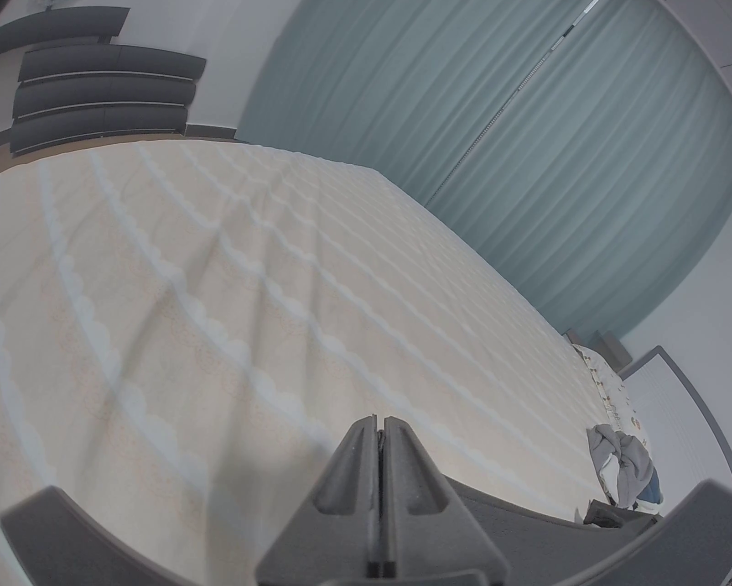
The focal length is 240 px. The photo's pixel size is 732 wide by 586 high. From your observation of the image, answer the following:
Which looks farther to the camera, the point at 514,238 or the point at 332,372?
the point at 514,238

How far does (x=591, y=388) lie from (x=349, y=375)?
1.156 m

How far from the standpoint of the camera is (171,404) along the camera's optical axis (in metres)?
0.114

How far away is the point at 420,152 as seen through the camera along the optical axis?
4.342 feet

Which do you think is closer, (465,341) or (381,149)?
(465,341)

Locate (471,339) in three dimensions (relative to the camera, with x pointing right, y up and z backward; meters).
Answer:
(0.183, -0.080, -0.385)

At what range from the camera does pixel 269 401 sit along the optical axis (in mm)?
152

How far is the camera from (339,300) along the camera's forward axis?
271mm

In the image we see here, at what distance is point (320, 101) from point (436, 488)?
6.732 feet

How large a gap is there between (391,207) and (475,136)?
0.980 metres

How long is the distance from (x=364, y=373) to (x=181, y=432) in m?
0.154

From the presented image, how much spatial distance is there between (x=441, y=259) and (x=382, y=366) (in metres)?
0.454

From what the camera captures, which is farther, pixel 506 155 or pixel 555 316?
pixel 555 316

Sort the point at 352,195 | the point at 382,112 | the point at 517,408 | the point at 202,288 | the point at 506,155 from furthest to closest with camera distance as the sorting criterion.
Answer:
the point at 382,112 > the point at 506,155 > the point at 352,195 > the point at 517,408 > the point at 202,288

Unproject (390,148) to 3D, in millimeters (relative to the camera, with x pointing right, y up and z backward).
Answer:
(146, 932, -1389)

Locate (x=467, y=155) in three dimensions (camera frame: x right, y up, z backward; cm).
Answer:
(59.4, 82.5, -122.3)

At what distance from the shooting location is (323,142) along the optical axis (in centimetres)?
156.5

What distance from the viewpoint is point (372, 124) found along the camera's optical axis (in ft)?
4.508

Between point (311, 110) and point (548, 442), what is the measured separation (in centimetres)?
215.5

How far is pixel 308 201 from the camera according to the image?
415 millimetres

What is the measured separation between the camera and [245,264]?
22.9cm

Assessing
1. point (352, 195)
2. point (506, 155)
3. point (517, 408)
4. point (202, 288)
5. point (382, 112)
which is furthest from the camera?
point (382, 112)

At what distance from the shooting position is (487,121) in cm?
110.3
